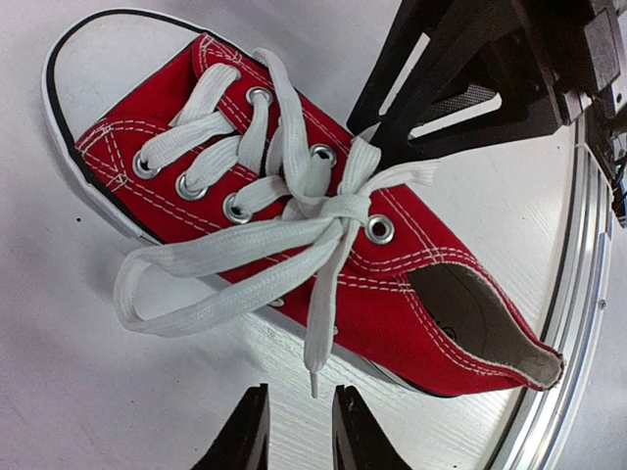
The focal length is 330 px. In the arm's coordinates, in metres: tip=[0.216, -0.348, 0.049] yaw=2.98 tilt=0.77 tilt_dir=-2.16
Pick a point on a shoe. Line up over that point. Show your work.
Shoe: at (186, 132)
Going straight down, the gripper lands at: (266, 371)
Gap right in the image ≈ -0.040 m
Gap up in the image ≈ 0.081 m
Image right, in the arm's axes = (cos(yaw), sin(yaw)) = (cos(2.98), sin(2.98)) = (-0.987, 0.161)
Image up, in the arm's axes = (-sin(yaw), cos(yaw)) = (-0.161, -0.987)
Move = gap right × image right + gap up × image up = -0.040 × (-0.987, 0.161) + 0.081 × (-0.161, -0.987) = (0.026, -0.086) m
Goal = tip + move = (0.216, -0.348) + (0.026, -0.086) = (0.242, -0.434) m
Length of the move = √(0.026² + (-0.086)²) = 0.090 m
Lined up before moving (within 0.02 m)? 0.090 ≥ 0.02, so no
